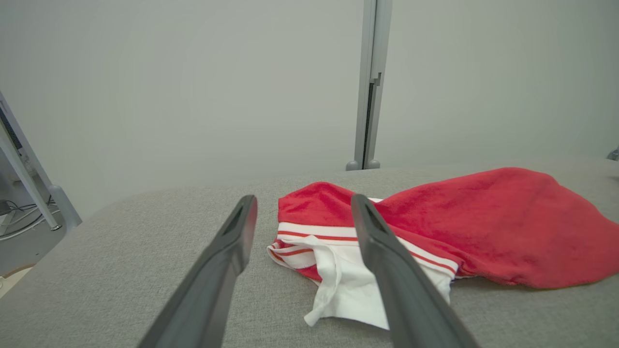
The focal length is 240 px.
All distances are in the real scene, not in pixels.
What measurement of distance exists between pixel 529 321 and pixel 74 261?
0.48 metres

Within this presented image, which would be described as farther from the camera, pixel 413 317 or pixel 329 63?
pixel 329 63

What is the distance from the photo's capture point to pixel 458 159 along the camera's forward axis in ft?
2.67

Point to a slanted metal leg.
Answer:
(28, 179)

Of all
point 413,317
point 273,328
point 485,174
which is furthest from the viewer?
point 485,174

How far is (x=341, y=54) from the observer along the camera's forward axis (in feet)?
2.06

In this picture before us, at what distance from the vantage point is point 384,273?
0.239 feet

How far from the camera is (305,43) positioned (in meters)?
0.61

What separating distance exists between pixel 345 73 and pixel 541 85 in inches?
24.53

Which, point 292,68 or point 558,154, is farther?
point 558,154

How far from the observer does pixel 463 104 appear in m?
0.72

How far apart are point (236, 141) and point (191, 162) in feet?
0.53

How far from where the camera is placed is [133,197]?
0.44 metres

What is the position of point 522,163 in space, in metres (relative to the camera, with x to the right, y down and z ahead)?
(0.422, -0.044, 0.456)

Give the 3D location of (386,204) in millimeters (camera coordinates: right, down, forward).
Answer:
(74, 19, 226)

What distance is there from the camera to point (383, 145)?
771mm

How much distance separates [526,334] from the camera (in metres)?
0.17

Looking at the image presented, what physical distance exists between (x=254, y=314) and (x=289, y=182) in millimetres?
249
